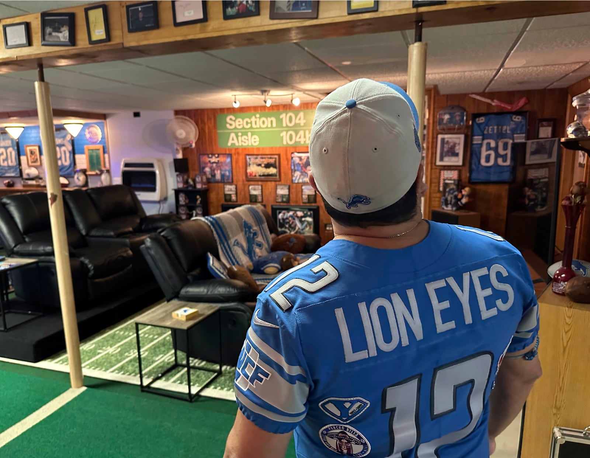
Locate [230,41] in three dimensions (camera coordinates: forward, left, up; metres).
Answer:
(1.96, 0.29, 0.85)

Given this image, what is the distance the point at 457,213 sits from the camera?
5.11m

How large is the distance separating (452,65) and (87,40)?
2.80m

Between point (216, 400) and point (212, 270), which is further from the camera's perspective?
point (212, 270)

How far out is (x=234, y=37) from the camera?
74.7 inches

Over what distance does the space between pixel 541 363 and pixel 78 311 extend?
3896mm

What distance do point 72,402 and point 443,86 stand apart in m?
4.57

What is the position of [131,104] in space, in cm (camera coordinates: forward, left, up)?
(629, 238, 181)

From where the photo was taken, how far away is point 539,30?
2.56 m

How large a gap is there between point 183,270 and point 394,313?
303 centimetres

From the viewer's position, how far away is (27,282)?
14.3 feet

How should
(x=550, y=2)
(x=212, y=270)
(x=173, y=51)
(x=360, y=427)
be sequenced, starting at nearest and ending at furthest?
(x=360, y=427)
(x=550, y=2)
(x=173, y=51)
(x=212, y=270)

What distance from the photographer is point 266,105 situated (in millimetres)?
5973

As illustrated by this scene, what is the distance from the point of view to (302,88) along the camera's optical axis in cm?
506

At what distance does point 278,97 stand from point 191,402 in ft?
13.6

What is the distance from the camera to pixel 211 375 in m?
3.23

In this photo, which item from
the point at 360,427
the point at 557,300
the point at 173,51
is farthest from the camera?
the point at 173,51

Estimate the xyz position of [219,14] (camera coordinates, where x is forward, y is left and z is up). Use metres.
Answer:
(1.86, 0.32, 0.92)

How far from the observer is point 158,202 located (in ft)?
24.8

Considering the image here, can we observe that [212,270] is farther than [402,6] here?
Yes

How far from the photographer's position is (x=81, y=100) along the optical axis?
5801 mm

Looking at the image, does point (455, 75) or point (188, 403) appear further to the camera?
point (455, 75)

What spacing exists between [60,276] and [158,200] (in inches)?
185
